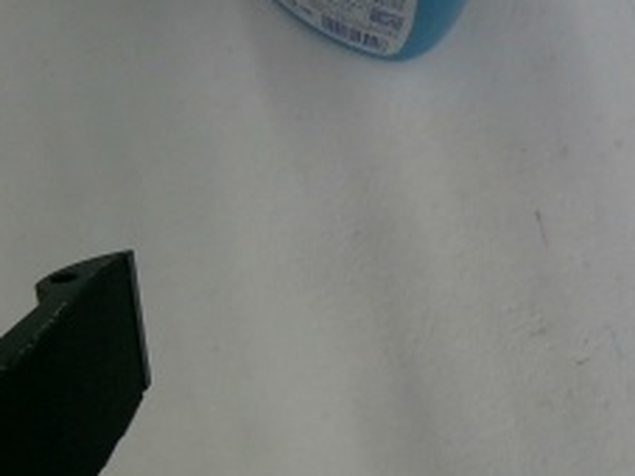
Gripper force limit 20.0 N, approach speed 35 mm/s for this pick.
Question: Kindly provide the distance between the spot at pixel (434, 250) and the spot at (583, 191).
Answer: Close to 2.4 inches.

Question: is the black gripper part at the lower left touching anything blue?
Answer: No, it's clear of it

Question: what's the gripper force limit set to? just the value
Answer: 20.0 N

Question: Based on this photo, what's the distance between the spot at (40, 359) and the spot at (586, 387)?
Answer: Roughly 8.2 inches in a straight line.

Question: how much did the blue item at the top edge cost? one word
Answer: Unknown

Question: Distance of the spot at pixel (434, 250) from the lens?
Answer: Estimated at 9.1 inches.

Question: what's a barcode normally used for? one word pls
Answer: Scanning

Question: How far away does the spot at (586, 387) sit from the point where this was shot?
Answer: Looks like 8.9 inches.

